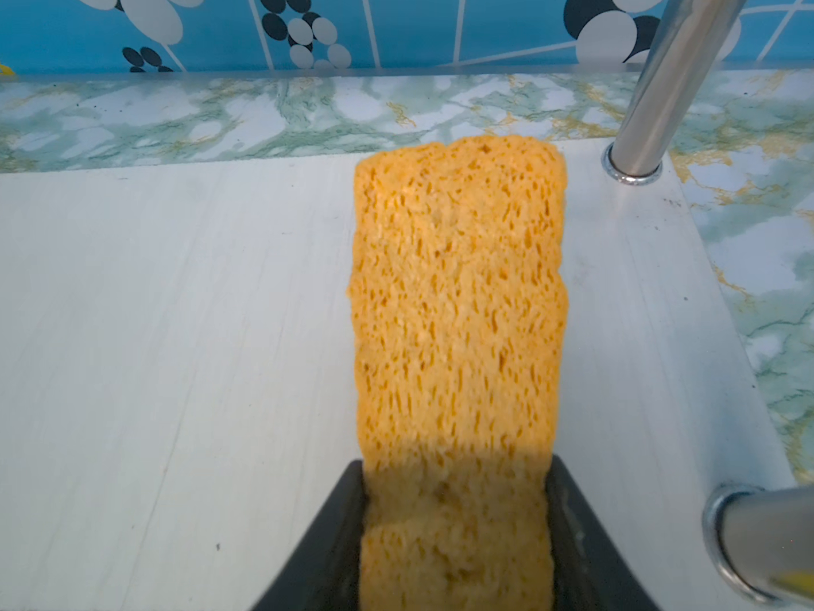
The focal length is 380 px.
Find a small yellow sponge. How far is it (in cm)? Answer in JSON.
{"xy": [456, 292], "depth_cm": 8.3}
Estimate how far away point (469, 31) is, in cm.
37.6
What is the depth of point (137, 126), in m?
0.360
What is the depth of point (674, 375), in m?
0.155
